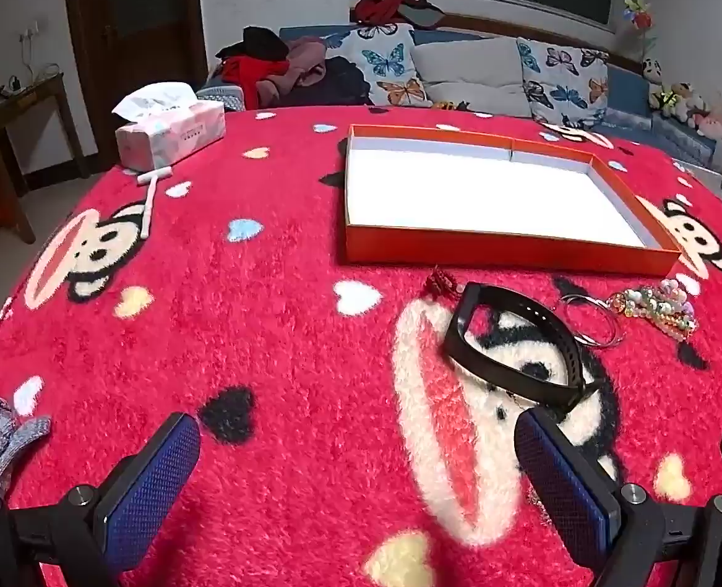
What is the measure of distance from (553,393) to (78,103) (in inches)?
106.88

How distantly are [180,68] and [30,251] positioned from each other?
4.428ft

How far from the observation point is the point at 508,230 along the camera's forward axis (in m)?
0.29

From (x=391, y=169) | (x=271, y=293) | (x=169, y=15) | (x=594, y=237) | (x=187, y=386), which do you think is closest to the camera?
(x=187, y=386)

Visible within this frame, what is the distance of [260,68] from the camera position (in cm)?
126.7

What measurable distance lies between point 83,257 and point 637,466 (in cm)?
43.6

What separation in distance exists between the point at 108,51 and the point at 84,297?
2448mm

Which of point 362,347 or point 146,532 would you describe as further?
point 362,347

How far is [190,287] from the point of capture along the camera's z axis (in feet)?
0.80

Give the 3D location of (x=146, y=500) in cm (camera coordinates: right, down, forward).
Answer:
(-5.1, 4.9, 7.1)

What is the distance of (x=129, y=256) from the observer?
27.1 cm

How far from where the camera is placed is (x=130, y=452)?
6.16 inches

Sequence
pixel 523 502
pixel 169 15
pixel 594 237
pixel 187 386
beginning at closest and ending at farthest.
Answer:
pixel 523 502, pixel 187 386, pixel 594 237, pixel 169 15

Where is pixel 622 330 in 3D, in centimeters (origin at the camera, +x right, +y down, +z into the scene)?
(18.4, 2.5, 22.1)

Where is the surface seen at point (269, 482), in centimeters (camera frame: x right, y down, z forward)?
(-4.1, 8.6, 15.4)

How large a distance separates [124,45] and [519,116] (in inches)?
90.92

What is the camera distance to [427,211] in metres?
0.31

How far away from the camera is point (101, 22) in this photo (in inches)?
57.43

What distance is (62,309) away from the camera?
22.8 centimetres

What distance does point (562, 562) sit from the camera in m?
0.12

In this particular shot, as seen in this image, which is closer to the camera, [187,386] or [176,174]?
[187,386]

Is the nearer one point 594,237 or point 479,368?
point 479,368

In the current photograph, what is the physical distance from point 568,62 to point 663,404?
6.838 feet
